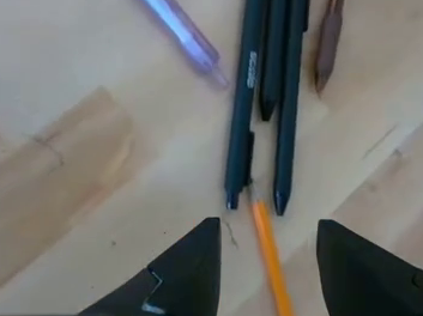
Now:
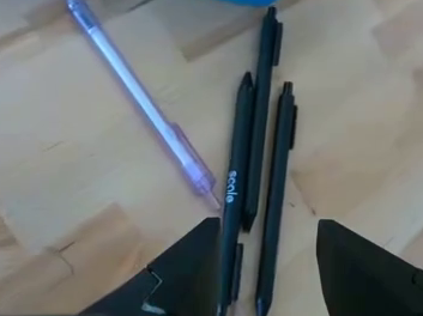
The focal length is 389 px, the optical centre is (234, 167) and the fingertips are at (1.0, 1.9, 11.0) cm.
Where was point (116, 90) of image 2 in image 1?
out of view
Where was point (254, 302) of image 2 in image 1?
[272, 191]
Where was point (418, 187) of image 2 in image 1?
out of view
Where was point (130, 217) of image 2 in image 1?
[119, 102]
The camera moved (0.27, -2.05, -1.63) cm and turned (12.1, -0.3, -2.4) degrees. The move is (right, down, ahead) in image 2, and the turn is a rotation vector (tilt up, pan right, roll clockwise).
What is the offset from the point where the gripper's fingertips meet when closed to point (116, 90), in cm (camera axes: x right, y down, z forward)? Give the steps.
Same point in image 1: out of view, so can't triangulate
Depth ≈ 21.5 cm
Right of the camera = (x - centre x) × depth / focal length = (116 - 234) × 21.5 / 389 = -6.5 cm
Down from the camera = (y - centre y) × depth / focal length = (90 - 167) × 21.5 / 389 = -4.3 cm
Offset = (right, down, depth) - fingertips = (-6.5, -4.3, 21.5) - (1.0, 1.9, 11.0) = (-7.5, -6.2, 10.5) cm
Between the fingers? no
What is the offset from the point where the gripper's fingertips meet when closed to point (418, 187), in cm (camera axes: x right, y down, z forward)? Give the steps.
Same point in image 1: out of view, so can't triangulate
Depth ≈ 27.5 cm
Right of the camera = (x - centre x) × depth / focal length = (418 - 234) × 27.5 / 389 = 13.0 cm
Down from the camera = (y - centre y) × depth / focal length = (187 - 167) × 27.5 / 389 = 1.4 cm
Offset = (right, down, depth) - fingertips = (13.0, 1.4, 27.5) - (1.0, 1.9, 11.0) = (12.0, -0.5, 16.5) cm
Between the fingers? no
